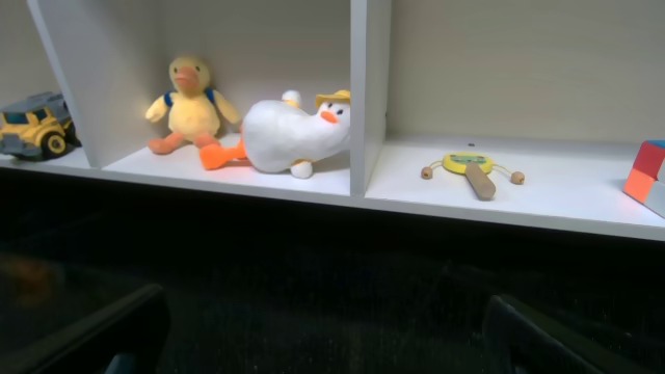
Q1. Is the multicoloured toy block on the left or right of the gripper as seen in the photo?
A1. right

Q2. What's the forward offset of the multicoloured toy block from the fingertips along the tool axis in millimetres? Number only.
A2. 164

